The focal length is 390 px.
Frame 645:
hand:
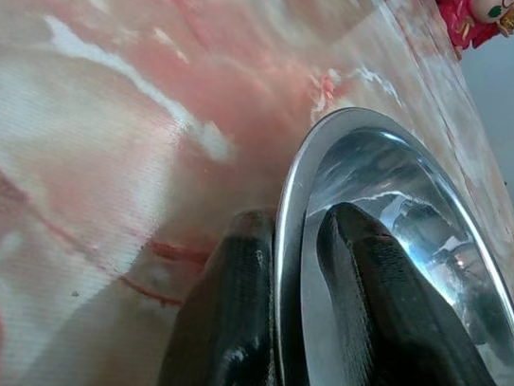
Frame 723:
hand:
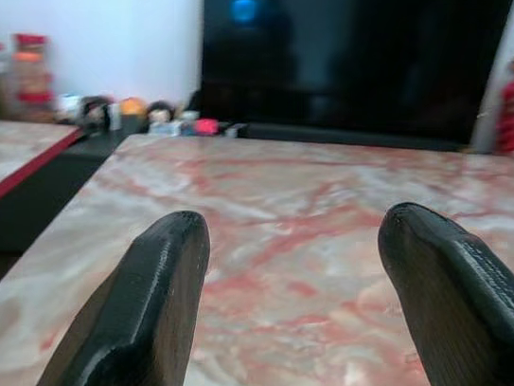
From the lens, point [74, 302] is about 307 mm away.
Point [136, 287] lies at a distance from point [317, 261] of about 335 mm.
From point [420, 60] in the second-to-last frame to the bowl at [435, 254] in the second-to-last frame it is 337 mm.
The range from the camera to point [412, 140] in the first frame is 165 mm.
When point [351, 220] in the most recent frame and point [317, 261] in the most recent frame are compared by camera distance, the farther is point [351, 220] in the most recent frame.
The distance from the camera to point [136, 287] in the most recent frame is 65 mm.
